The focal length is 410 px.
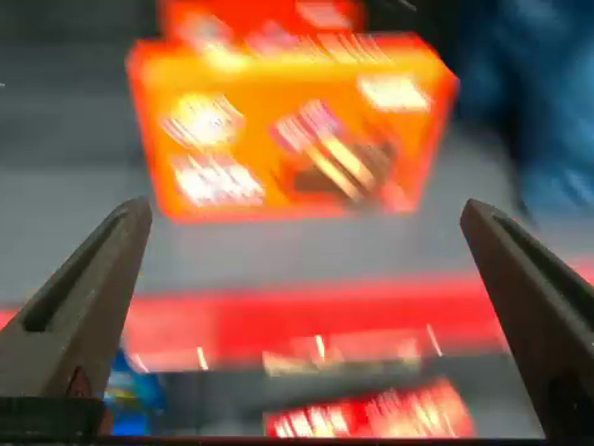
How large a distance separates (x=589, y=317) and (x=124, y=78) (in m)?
0.467

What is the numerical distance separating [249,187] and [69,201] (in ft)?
0.436

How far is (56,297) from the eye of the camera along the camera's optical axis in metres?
0.081

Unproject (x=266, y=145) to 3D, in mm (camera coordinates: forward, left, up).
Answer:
(240, 18, 46)

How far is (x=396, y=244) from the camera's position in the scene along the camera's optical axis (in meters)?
0.256

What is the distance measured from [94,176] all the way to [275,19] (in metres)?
0.211

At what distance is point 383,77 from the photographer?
22.4 cm

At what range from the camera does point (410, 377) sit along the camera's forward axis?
2.036 ft

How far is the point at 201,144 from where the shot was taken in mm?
233

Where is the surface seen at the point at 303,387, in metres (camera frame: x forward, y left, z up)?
(0.603, -0.010, -0.244)

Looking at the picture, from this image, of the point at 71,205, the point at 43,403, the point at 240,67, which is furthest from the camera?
the point at 71,205

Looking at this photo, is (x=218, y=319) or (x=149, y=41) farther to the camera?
(x=149, y=41)

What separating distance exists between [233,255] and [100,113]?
24.8 centimetres

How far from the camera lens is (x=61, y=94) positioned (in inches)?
16.48

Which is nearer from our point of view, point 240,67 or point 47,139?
point 240,67

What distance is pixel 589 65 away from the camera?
0.271 meters

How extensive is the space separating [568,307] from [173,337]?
192 mm

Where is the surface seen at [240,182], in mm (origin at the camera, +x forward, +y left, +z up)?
(254, 36, 25)

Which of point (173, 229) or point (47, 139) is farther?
point (47, 139)

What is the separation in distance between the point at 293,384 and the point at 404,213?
41.5 centimetres

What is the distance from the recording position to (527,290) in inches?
3.64

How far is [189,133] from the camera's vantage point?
227 mm

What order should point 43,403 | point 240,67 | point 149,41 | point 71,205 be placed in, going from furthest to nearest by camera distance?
point 149,41
point 71,205
point 240,67
point 43,403
